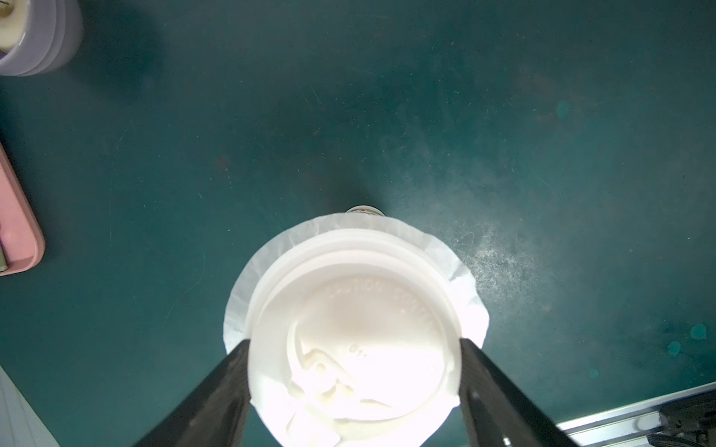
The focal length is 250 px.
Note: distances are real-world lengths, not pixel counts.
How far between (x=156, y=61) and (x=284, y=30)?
13.4 centimetres

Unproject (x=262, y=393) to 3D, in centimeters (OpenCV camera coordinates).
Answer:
(-3.3, 6.0, 9.0)

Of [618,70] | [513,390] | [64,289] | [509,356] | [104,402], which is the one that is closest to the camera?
[513,390]

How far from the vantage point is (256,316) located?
0.310 feet

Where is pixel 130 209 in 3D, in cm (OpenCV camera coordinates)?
(-25.4, -0.8, 28.4)

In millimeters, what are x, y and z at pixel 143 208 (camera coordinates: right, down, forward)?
(-239, -9, 283)

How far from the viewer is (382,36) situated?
0.233 meters

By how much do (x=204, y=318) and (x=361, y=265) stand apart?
1.002 ft

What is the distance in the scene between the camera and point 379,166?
25.7 cm

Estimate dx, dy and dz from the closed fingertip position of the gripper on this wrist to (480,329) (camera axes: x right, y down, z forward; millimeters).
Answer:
(50, -8, 5)

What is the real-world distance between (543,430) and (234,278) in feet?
0.982

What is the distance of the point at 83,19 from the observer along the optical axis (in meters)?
0.245

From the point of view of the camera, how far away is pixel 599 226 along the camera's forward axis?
0.833 feet

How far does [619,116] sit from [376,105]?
22.6cm

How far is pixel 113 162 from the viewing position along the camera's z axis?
0.274 metres

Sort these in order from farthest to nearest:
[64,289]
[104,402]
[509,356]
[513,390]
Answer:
[104,402], [64,289], [509,356], [513,390]

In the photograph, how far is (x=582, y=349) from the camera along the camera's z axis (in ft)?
0.925

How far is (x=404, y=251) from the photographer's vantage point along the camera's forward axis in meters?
0.093

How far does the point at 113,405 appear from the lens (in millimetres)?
346

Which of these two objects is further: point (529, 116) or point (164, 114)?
point (164, 114)

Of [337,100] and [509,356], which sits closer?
[337,100]

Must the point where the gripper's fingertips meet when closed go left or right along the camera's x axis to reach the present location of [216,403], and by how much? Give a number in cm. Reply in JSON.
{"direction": "left", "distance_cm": 4.0}

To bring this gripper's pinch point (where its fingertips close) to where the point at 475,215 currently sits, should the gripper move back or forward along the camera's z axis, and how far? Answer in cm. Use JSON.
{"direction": "forward", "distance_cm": 16.5}

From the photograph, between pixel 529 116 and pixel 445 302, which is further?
pixel 529 116

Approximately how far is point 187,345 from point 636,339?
0.524 meters

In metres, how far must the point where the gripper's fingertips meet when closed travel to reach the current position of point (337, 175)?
0.190

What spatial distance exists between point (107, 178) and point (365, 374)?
349mm
